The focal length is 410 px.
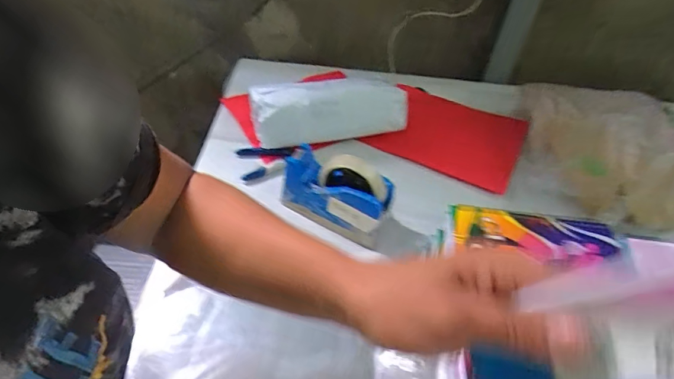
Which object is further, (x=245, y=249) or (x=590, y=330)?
(x=245, y=249)

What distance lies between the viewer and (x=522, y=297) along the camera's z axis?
18.5 centimetres

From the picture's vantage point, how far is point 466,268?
196 mm

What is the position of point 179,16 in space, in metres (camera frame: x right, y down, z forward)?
(-0.367, -0.404, 0.956)

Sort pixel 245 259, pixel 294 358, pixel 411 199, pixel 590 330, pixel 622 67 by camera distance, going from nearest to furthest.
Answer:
pixel 590 330, pixel 245 259, pixel 294 358, pixel 411 199, pixel 622 67

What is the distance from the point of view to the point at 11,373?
0.593 feet

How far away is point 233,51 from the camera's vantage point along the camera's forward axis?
1003 millimetres

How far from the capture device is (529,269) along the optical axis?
0.620 feet

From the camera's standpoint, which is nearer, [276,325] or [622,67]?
[276,325]

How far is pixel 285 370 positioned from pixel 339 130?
39.2 centimetres

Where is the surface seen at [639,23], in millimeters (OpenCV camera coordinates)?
(642, -351, 870)

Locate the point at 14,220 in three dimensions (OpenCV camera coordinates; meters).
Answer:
(-0.144, 0.014, 0.183)

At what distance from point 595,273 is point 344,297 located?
11.7 centimetres

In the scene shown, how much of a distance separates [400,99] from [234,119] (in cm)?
29.5

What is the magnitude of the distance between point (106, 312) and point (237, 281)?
81mm

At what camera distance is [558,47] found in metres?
0.965

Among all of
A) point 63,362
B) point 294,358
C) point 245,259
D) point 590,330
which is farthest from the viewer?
point 294,358

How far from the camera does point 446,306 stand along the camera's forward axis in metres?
0.192

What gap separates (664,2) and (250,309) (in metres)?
0.977

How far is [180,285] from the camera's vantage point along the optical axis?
0.499 metres

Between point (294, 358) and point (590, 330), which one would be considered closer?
point (590, 330)

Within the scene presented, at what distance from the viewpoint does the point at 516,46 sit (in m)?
0.950

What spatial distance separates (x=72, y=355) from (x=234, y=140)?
510mm
